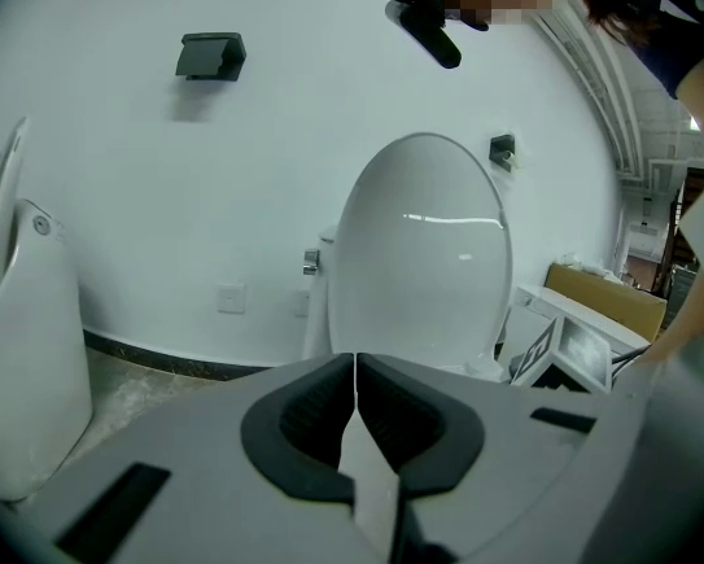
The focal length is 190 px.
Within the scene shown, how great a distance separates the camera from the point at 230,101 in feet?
1.270

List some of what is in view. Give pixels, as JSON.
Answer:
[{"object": "white wall", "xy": [135, 164]}]

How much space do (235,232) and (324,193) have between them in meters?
0.295

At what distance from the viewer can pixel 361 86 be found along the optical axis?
455 mm

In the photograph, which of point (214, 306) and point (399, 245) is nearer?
point (399, 245)

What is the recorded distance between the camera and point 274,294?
0.613m

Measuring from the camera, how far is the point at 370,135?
52.1 centimetres

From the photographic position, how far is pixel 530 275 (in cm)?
98.4

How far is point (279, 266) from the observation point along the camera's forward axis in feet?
1.930

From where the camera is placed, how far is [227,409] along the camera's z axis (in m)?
0.056

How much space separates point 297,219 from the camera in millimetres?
557

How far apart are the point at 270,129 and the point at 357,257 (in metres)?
0.510

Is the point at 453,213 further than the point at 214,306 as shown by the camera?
No

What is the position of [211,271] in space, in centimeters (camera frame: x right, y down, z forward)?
(-43.8, -2.4, 54.1)

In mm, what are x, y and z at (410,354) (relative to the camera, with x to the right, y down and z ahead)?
(98, 125, 321)

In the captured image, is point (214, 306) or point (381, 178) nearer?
point (381, 178)

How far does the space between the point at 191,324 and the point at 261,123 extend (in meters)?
0.694

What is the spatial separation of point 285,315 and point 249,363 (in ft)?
0.827
